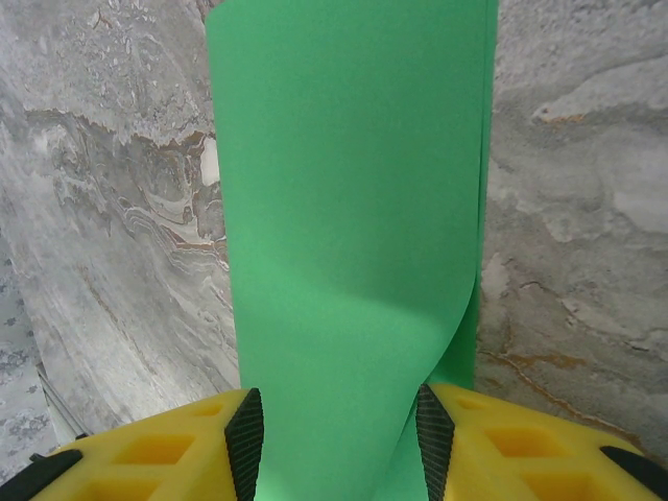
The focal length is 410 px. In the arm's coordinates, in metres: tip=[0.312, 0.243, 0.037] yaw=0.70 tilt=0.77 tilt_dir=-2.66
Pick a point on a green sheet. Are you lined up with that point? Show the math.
Green sheet: at (351, 104)
Where the gripper would land if lowered vertically: (397, 364)
Gap right in the picture ≈ -0.015 m
Gap up in the picture ≈ 0.066 m
Picture right, in the arm's axes = (cos(yaw), sin(yaw)) = (cos(0.70), sin(0.70)) = (0.765, 0.644)
Picture up, in the arm's axes = (-sin(yaw), cos(yaw)) = (-0.644, 0.765)
Move = gap right × picture right + gap up × picture up = -0.015 × (0.765, 0.644) + 0.066 × (-0.644, 0.765) = (-0.054, 0.041) m
New position = tip + move = (0.312, 0.243) + (-0.054, 0.041) = (0.258, 0.284) m
Distance to move = √((-0.054)² + 0.041²) = 0.068 m
Lined up (within 0.02 m)? 0.068 ≥ 0.02, so no
